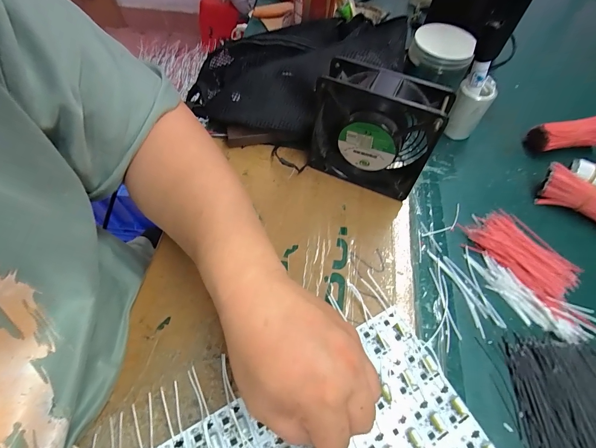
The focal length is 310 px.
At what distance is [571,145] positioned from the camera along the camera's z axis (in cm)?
38.3

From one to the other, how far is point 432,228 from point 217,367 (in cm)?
26.0

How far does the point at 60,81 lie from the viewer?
0.193 m

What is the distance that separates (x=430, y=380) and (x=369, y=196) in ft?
0.637

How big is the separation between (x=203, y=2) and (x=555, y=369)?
4.422 feet

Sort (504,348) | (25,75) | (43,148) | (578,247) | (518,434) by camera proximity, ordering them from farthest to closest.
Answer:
(578,247) > (504,348) > (518,434) > (43,148) > (25,75)

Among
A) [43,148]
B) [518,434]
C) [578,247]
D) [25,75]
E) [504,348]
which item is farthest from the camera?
[578,247]

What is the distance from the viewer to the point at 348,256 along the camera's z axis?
32.0cm

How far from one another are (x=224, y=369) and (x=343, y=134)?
0.804 feet

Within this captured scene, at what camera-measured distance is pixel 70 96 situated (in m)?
0.201

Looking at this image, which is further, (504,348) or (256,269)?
(504,348)

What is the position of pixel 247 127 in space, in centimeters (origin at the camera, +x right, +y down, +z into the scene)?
(-6.0, -11.6, 37.2)

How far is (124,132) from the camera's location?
0.833ft

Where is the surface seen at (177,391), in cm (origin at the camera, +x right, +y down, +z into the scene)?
(-9.8, 13.6, 25.3)

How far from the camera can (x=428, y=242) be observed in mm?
334

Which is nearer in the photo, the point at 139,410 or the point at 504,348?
the point at 139,410

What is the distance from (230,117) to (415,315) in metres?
0.301

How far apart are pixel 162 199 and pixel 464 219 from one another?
0.310 m

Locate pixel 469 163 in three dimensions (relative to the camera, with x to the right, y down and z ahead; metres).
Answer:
(0.218, -0.076, 0.393)

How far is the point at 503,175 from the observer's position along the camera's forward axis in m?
0.381

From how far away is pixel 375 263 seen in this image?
1.039 feet

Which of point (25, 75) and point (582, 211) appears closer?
point (25, 75)

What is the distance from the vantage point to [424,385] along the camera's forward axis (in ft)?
0.853
